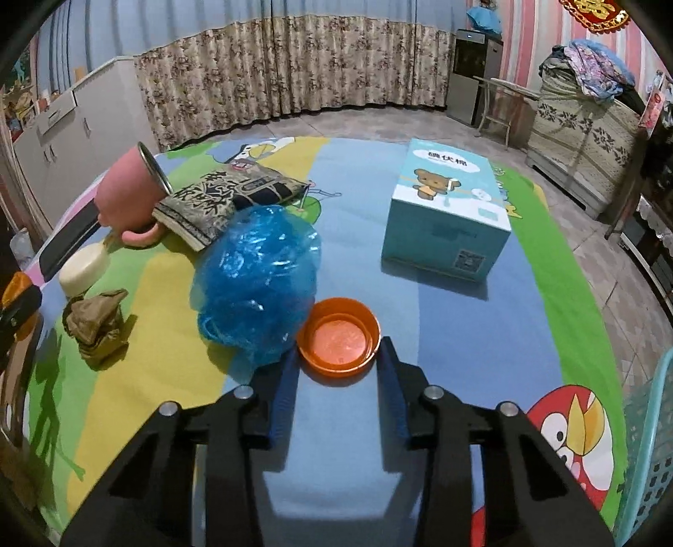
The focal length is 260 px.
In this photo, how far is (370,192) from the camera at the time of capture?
0.698ft

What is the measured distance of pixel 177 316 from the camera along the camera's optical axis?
0.447ft

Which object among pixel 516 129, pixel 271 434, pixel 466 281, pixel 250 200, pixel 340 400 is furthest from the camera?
pixel 516 129

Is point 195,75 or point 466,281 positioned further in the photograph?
point 195,75

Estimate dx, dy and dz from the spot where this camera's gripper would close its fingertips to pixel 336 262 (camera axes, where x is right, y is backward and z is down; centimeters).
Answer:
(-0.1, -3.3, -4.5)

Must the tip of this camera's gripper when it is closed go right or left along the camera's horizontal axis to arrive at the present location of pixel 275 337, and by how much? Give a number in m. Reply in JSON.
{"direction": "left", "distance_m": 0.028}

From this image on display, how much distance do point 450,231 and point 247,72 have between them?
2185 mm

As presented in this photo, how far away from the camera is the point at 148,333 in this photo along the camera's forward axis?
0.127 metres

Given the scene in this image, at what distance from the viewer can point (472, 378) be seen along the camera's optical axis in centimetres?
11.1

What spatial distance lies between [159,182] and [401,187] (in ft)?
0.659

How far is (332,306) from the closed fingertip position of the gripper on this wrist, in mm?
22

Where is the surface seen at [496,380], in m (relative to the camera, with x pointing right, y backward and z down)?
(0.083, -0.108, 0.054)

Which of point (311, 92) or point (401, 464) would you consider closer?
point (401, 464)

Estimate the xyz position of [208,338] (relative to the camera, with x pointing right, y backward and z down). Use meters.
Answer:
(-0.061, -0.109, 0.030)

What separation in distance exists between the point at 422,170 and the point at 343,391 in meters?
0.141

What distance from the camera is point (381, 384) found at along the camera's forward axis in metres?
0.113

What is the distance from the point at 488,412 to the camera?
2.63 inches

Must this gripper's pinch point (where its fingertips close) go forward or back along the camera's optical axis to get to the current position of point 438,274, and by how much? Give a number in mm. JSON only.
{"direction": "forward", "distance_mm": 25}

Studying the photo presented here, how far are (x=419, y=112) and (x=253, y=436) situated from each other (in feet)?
9.160

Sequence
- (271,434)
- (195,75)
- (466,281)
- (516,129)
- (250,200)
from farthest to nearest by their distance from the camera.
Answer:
(516,129) > (195,75) > (250,200) > (466,281) > (271,434)

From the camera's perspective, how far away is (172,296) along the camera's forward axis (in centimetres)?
14.5

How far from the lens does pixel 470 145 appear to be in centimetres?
157.5

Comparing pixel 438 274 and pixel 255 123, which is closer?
pixel 438 274

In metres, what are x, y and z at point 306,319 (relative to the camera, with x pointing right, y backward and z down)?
(-0.014, -0.118, 0.020)

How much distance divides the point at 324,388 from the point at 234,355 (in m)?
0.050

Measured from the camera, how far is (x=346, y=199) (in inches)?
8.09

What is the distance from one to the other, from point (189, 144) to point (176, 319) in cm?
229.0
